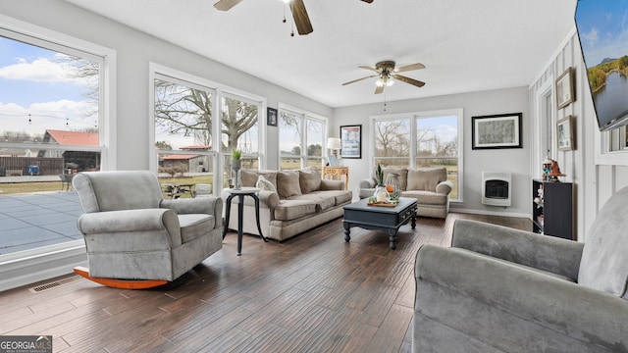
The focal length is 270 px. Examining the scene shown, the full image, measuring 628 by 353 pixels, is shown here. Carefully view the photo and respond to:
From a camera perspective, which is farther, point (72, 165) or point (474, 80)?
point (474, 80)

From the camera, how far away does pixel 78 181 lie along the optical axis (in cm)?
231

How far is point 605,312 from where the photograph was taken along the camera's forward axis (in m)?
0.77

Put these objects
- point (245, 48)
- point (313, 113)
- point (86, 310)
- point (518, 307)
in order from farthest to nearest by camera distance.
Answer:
point (313, 113)
point (245, 48)
point (86, 310)
point (518, 307)

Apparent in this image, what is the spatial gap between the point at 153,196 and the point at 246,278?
1.32 metres

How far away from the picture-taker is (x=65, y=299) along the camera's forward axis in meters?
2.05

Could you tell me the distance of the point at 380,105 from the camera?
6.62 m

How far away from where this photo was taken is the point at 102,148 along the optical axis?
113 inches

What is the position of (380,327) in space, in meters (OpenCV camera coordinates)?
(0.41, 0.94, 1.70)

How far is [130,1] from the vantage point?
255 centimetres

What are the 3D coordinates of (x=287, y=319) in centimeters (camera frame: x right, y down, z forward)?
(-17, 93, 179)

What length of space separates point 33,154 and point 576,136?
5.44m

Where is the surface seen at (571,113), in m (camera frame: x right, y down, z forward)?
(2.92, -0.72, 3.11)

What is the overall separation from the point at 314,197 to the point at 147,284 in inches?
103

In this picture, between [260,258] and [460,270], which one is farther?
[260,258]

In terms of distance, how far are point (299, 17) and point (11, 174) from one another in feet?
9.23

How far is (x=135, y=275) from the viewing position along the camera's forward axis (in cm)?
217

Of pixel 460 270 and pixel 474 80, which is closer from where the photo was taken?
pixel 460 270

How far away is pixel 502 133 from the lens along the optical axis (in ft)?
17.8

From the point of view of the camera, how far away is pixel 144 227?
2.09 meters

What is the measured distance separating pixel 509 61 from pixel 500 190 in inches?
99.9

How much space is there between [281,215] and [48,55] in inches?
109

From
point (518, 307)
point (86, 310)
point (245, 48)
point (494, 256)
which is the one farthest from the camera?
point (245, 48)
